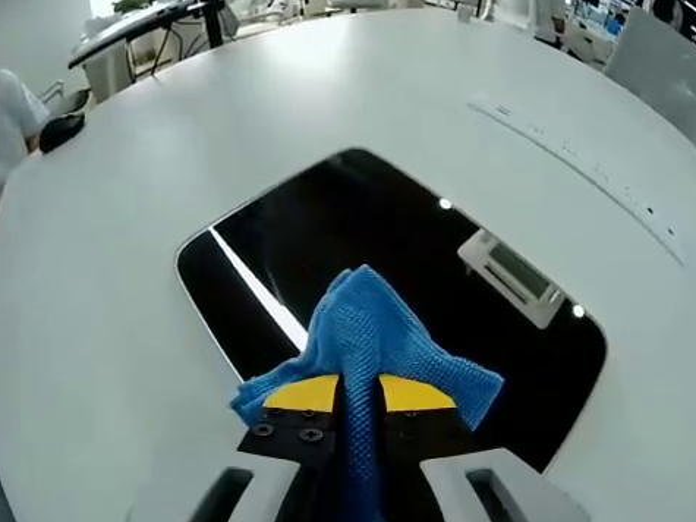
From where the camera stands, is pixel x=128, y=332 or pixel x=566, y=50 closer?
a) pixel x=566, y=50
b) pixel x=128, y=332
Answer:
b) pixel x=128, y=332
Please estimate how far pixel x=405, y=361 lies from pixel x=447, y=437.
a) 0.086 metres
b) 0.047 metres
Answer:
b) 0.047 metres
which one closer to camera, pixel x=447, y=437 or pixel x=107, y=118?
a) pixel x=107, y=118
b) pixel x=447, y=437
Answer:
b) pixel x=447, y=437
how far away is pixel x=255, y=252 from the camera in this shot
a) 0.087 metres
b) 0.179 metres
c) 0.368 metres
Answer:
b) 0.179 metres
